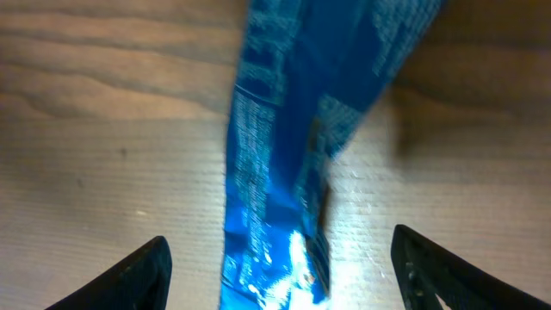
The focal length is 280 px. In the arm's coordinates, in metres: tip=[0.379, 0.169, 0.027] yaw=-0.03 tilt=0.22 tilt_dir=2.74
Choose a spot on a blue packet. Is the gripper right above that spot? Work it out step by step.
Blue packet: at (328, 47)
Going straight down, the gripper lands at: (276, 242)
Gap right in the image ≈ 0.014 m
Gap up in the image ≈ 0.066 m
Image right, in the arm's axes = (cos(yaw), sin(yaw)) = (cos(-0.03), sin(-0.03)) = (1.000, -0.030)
Image up, in the arm's axes = (-sin(yaw), cos(yaw)) = (0.030, 1.000)
Move = gap right × image right + gap up × image up = 0.014 × (1.000, -0.030) + 0.066 × (0.030, 1.000) = (0.016, 0.066) m
Goal = tip + move = (0.379, 0.169) + (0.016, 0.066) = (0.395, 0.235) m
Distance to move = √(0.016² + 0.066²) = 0.068 m
Lined up (within 0.02 m)? 0.068 ≥ 0.02, so no
